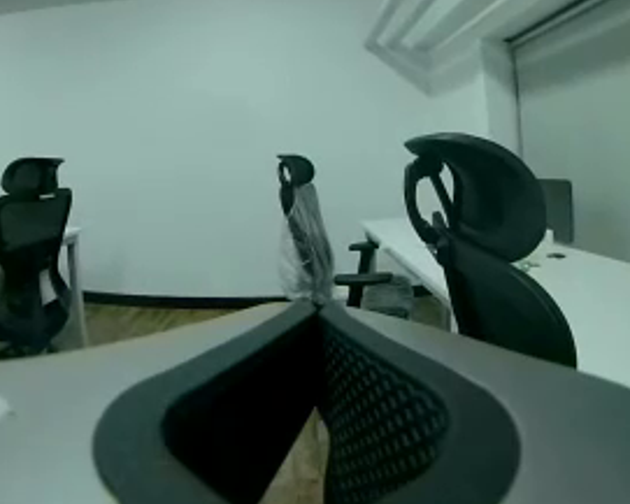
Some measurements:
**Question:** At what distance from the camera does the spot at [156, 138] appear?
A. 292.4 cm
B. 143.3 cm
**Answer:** A

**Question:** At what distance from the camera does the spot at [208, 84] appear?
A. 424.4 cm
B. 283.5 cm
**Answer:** B

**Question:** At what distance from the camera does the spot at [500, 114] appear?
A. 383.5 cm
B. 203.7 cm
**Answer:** B

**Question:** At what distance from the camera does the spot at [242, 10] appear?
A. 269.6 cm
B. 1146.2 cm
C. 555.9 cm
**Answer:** A

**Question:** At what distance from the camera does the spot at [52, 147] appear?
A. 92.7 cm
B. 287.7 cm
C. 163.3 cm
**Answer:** B

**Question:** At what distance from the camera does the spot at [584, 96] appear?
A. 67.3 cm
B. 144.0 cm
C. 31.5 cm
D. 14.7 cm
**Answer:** B

